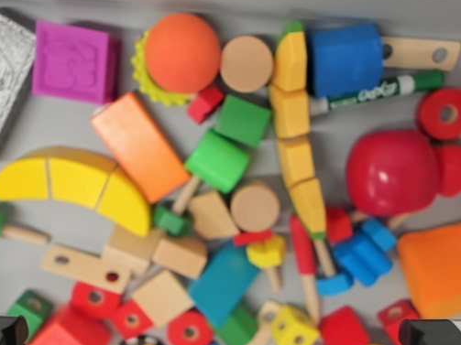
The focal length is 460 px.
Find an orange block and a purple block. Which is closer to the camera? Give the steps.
Orange block: pixel (452, 268), depth ≈ 44.0 cm
Purple block: pixel (75, 67), depth ≈ 36.5 cm
Comparison: 36.5 < 44.0
Answer: purple block
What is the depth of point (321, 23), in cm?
39.6
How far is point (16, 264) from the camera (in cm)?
45.7
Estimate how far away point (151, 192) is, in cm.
42.6
